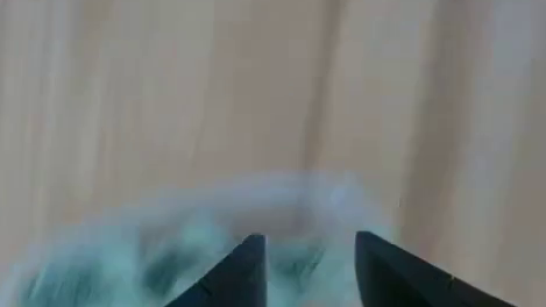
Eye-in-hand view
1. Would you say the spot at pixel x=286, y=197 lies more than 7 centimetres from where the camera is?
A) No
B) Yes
B
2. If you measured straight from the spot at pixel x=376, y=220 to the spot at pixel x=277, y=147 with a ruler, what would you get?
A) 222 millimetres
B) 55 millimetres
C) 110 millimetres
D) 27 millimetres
B
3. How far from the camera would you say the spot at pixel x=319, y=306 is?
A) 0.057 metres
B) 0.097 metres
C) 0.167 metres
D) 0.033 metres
C
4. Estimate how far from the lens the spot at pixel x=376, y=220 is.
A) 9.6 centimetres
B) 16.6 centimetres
B
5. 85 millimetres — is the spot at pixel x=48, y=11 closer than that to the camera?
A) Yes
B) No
B
